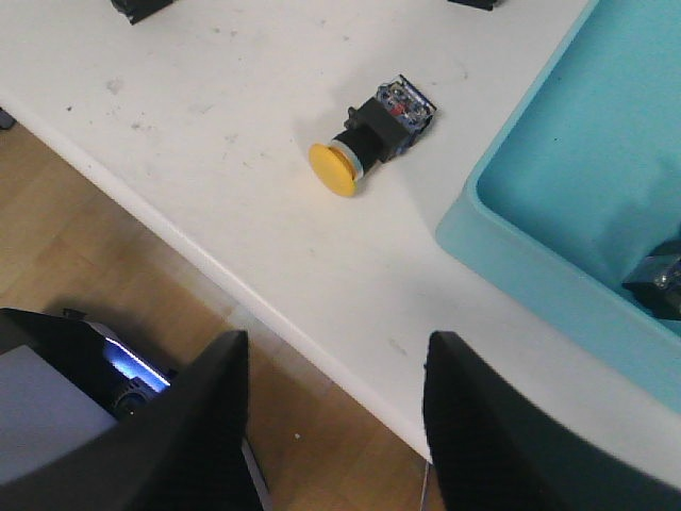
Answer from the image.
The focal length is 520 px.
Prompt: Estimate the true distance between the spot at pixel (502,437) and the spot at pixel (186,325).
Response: 101.7 cm

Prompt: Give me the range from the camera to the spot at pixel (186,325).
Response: 103.1 cm

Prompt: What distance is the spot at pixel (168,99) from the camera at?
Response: 33.3 cm

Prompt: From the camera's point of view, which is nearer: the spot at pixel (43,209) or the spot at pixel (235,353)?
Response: the spot at pixel (235,353)

